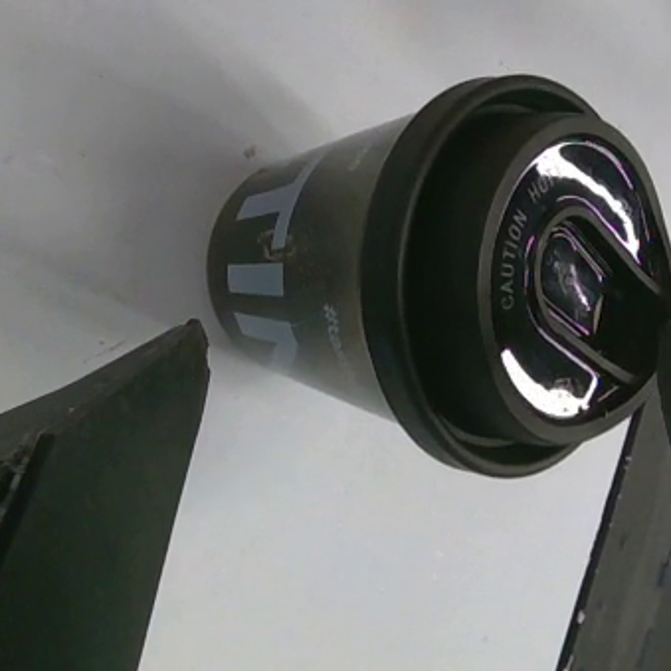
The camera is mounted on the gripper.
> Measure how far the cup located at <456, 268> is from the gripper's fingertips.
0.017 meters
